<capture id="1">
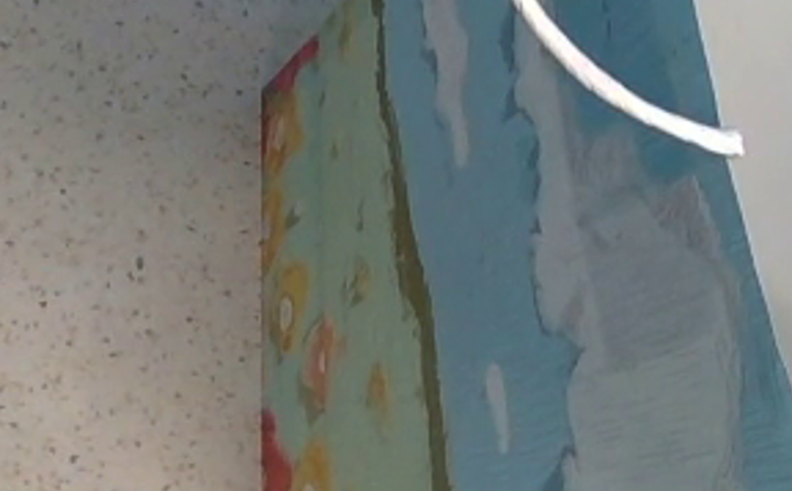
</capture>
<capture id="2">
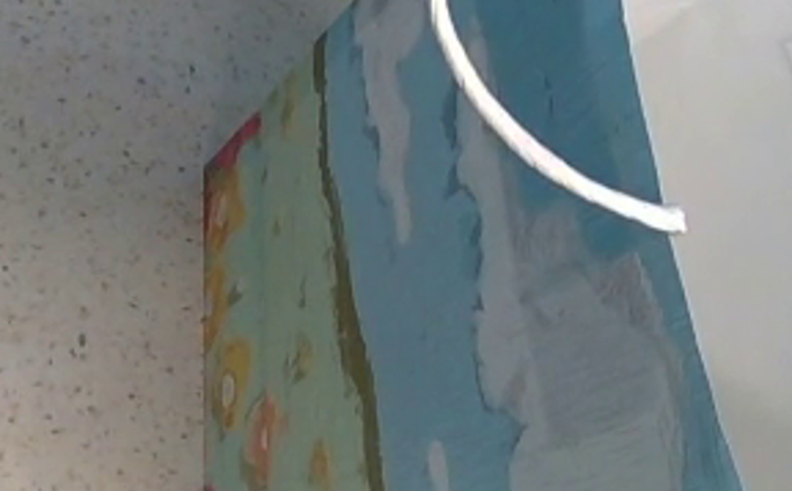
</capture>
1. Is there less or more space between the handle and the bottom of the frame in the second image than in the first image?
less
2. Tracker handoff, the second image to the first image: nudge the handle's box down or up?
up
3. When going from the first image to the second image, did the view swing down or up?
up
